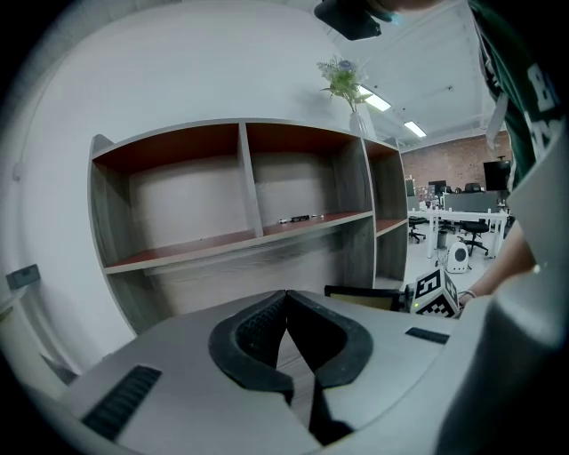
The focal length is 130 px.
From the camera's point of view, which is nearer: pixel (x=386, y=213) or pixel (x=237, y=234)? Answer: Pixel (x=237, y=234).
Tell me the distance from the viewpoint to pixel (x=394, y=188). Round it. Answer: 19 inches.
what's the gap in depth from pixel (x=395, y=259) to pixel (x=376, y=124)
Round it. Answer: 94 inches.
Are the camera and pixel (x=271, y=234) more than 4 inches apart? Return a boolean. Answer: True
